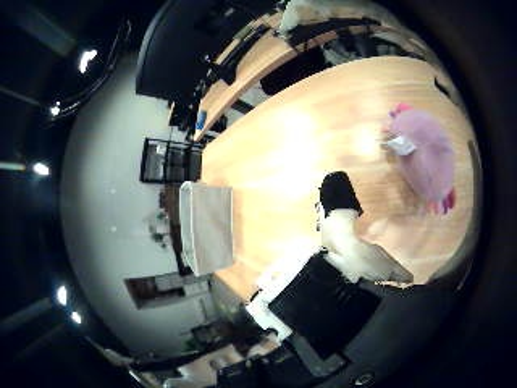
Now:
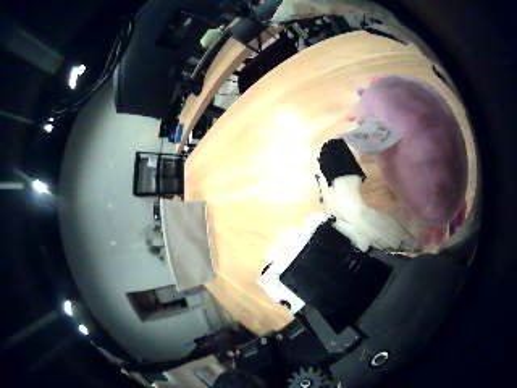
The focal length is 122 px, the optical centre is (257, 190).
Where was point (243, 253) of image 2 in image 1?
[275, 236]
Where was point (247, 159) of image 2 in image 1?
[289, 150]
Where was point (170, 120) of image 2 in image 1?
[181, 109]
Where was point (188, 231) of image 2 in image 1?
[214, 216]
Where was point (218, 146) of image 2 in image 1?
[253, 136]
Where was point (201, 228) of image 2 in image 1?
[226, 214]
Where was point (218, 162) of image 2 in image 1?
[252, 151]
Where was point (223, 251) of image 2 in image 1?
[250, 236]
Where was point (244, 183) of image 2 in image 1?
[285, 171]
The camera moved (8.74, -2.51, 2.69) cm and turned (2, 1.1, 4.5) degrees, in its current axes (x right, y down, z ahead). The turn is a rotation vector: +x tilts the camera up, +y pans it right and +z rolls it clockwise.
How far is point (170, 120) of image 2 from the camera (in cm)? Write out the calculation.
Same point in image 1: (181, 109)
Lens distortion: too large to triangulate
Estimated depth ≈ 173.4 cm
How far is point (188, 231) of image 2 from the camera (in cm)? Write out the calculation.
Same point in image 1: (214, 216)
Lens distortion: too large to triangulate
Estimated depth ≈ 37.2 cm
